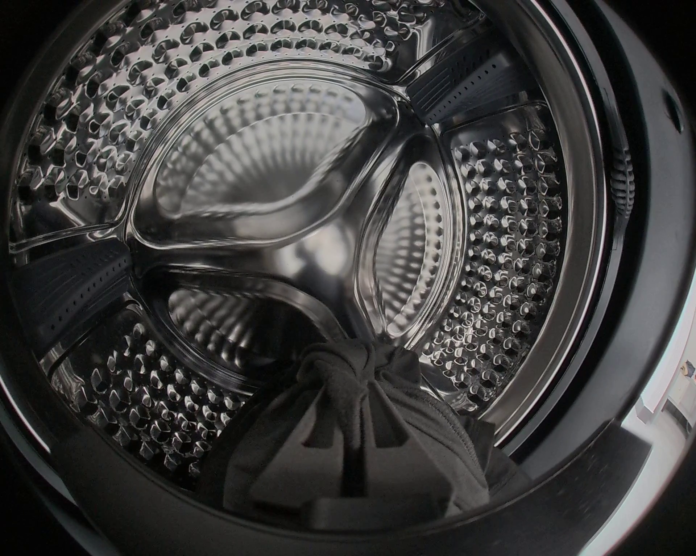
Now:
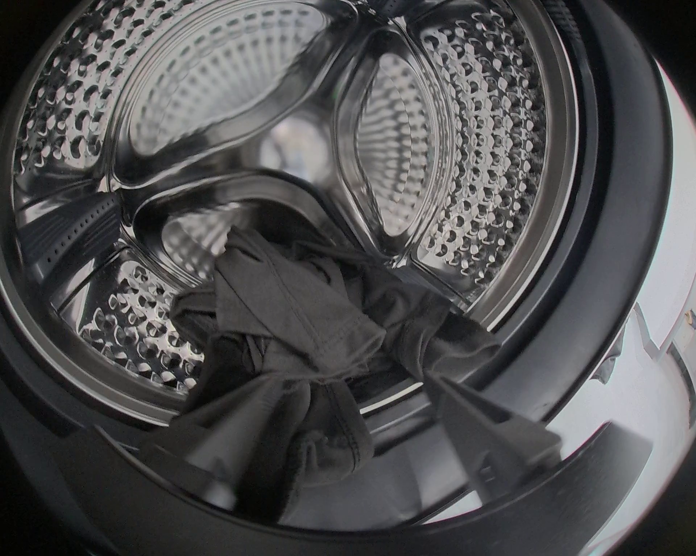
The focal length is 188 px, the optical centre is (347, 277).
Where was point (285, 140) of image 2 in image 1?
[308, 250]
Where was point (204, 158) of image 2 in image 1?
[228, 247]
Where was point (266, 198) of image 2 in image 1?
[279, 298]
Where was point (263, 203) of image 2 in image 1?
[274, 302]
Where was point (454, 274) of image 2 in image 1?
[448, 385]
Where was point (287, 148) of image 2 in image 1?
[309, 257]
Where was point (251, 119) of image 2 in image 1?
[279, 221]
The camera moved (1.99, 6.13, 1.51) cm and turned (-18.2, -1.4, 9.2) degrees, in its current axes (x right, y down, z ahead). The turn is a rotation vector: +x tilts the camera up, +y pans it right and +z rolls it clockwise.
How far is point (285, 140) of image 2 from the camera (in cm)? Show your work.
In image 1: (308, 250)
Lens distortion: too large to triangulate
Estimated depth ≈ 16.6 cm
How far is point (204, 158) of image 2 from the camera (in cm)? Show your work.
In image 1: (228, 247)
Lens distortion: too large to triangulate
Estimated depth ≈ 15.3 cm
